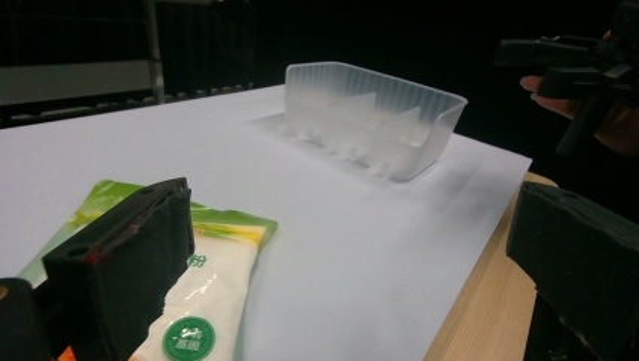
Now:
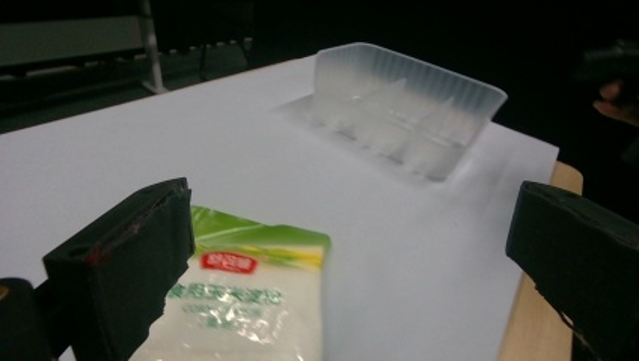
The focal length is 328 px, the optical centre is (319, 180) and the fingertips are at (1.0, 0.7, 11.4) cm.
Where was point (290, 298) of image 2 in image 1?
[217, 263]
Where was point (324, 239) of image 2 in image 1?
[270, 223]
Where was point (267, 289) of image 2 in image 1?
[195, 254]
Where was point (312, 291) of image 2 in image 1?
[243, 259]
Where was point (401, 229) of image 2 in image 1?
[355, 220]
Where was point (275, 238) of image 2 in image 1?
[219, 218]
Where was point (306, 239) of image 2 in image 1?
[251, 221]
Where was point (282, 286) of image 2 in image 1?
[211, 253]
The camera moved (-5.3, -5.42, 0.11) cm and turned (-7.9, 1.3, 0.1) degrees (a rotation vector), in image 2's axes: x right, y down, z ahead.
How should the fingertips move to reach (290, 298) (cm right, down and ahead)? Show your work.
Same point in image 1: (217, 263)
Lens distortion: small
Corrected for the turn = (217, 263) rotated by (7.9, -1.3, -0.1) degrees = (212, 217)
Disparity in y = 217 − 298 = -81 px
Pixels from centre = 217 − 180 = 37 px
Depth = (focal length × move down − pixels from centre × move ahead) / disparity = (328 × (-5.42) − 37 × 0.11) / (-81) = (-1777.76 − 4.07) / (-81) = -1781.83 / (-81) = 22.0 cm
Right of the camera = (x − centre x) × depth / focal length = (290 − 319) × 22.0 / 328 = -1.9 cm
Down from the camera = (y − centre y) × depth / focal length = (298 − 180) × 22.0 / 328 = 7.9 cm
Offset = (right, down, depth) − fingertips = (-1.9, 7.9, 22.0) − (1.0, 0.7, 11.4) = (-2.9, 7.2, 10.6) cm
If I closed now, would that point be between the fingertips? no
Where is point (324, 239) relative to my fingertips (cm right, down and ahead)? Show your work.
Same point in image 1: (270, 223)
Lens distortion: small
Corrected for the turn = (270, 223) rotated by (7.9, -1.3, -0.1) degrees = (263, 178)
Disparity in x = 263 − 324 = -61 px
Pixels from centre = 263 − 319 = -56 px
Depth = (focal length × move right − pixels from centre × move ahead) / disparity = (328 × (-5.3) − (-56) × 0.11) / (-61) = (-1738.4 − (-6.16)) / (-61) = -1732.24 / (-61) = 28.4 cm
Right of the camera = (x − centre x) × depth / focal length = (324 − 319) × 28.4 / 328 = 0.4 cm
Down from the camera = (y − centre y) × depth / focal length = (239 − 180) × 28.4 / 328 = 5.1 cm
Offset = (right, down, depth) − fingertips = (0.4, 5.1, 28.4) − (1.0, 0.7, 11.4) = (-0.6, 4.4, 17.0) cm
If I closed now, would that point be between the fingertips? no
